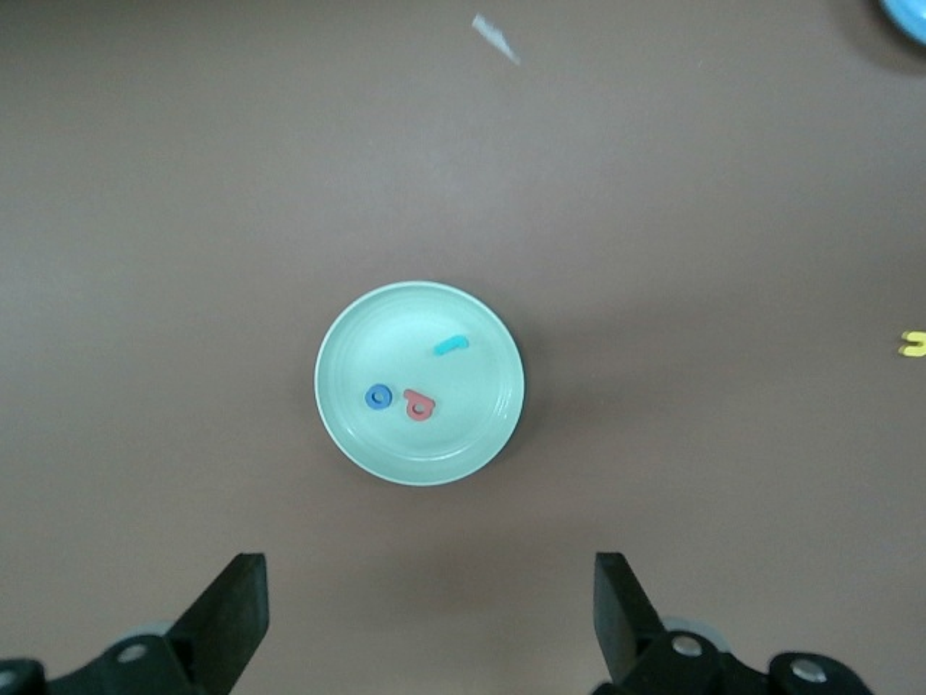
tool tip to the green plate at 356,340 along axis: 382 mm
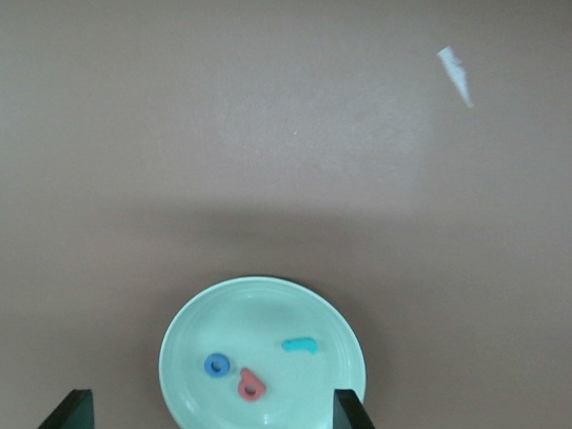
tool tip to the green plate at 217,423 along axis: 249 mm
